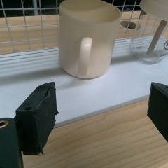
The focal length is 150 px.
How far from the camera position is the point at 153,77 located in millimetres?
257

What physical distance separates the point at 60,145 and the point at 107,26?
0.15 meters

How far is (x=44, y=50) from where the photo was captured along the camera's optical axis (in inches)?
10.79

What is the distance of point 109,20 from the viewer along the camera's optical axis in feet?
0.70

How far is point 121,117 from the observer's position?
21.6 centimetres

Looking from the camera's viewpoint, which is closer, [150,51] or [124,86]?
[124,86]

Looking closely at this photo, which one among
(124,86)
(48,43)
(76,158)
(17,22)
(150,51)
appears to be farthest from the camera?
(17,22)

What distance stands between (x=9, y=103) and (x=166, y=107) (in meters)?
0.18

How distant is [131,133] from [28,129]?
0.542 ft

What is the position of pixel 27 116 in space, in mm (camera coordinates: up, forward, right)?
(-14, 67, -25)

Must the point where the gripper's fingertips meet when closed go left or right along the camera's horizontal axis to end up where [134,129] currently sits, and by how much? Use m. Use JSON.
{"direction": "right", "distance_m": 0.057}

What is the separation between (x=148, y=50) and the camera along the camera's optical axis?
0.26m

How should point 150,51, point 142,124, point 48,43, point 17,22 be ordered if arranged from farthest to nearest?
1. point 17,22
2. point 48,43
3. point 150,51
4. point 142,124

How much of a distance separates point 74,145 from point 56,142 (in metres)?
0.02

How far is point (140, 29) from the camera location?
0.25 metres

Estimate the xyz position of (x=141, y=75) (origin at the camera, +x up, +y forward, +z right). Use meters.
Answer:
(0.014, 0.256, 0.098)

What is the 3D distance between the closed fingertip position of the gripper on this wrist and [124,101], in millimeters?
112

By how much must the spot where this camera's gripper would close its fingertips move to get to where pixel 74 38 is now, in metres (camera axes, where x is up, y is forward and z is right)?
(0.063, 0.073, -0.024)

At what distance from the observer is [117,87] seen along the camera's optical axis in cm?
23.3

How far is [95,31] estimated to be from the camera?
0.18 metres

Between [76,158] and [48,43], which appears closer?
[76,158]

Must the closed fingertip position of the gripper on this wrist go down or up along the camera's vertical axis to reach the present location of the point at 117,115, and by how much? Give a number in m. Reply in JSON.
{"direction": "down", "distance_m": 0.038}

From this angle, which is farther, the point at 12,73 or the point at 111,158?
the point at 12,73

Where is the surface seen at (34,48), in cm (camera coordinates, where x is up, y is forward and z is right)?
(6.9, 29.8, -9.7)

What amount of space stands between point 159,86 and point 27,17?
390 mm

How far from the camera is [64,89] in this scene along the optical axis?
0.716 feet
